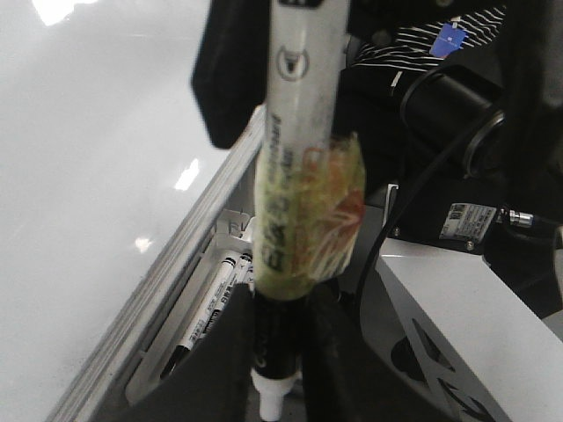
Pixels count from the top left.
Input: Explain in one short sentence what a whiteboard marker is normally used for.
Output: It is used for writing or drawing on a whiteboard.
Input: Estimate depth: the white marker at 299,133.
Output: 8.7 cm
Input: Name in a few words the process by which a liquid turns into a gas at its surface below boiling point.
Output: Evaporation
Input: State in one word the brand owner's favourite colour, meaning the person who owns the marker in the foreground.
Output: Unknown
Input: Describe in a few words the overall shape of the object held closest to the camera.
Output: Long and cylindrical
